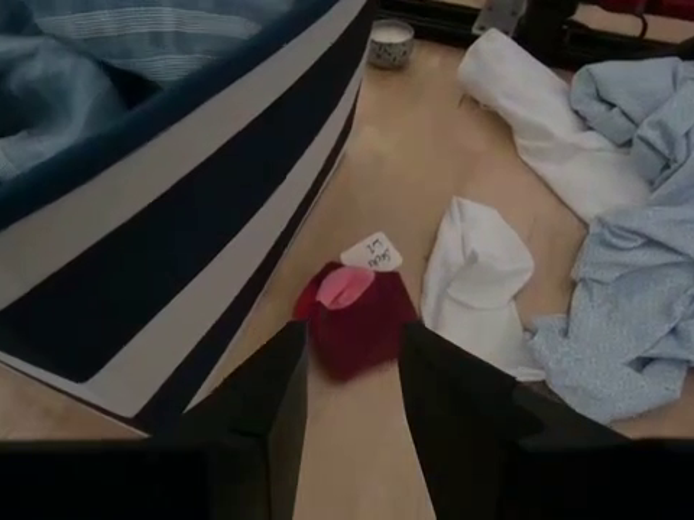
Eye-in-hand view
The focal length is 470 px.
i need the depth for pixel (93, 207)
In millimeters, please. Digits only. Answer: 123
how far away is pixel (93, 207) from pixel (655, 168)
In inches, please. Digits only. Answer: 18.3
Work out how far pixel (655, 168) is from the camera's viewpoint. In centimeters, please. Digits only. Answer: 43.2
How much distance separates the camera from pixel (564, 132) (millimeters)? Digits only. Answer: 479
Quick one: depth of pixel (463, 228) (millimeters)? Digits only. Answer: 417
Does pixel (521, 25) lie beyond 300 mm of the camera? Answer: yep
